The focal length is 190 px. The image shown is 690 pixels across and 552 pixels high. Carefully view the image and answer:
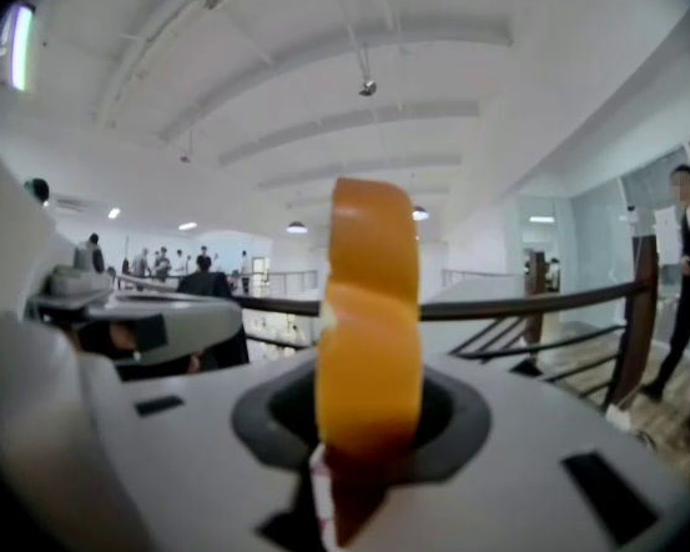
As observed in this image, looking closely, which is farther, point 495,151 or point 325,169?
point 325,169

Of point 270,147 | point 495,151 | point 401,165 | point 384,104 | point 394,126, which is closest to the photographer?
point 495,151

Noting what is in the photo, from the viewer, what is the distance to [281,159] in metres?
3.424

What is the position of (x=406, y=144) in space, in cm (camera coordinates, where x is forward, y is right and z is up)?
(292.1, 112.2, 246.7)

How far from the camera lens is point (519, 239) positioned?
219.6 centimetres

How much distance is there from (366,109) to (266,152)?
2.114 metres

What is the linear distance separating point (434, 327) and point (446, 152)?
3431 millimetres

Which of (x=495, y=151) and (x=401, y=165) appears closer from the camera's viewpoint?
(x=495, y=151)

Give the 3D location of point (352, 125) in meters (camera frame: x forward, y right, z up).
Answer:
(2.472, 0.080, 2.397)

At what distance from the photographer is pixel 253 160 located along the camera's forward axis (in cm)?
336.9

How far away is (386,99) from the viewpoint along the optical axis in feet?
6.547

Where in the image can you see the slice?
(368, 316)

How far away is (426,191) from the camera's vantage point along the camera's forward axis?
4.311m

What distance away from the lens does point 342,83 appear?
175.1 centimetres

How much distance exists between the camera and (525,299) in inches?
21.33

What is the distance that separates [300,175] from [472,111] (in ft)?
12.209

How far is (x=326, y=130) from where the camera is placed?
2603 millimetres

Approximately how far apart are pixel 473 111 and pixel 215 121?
4175 millimetres
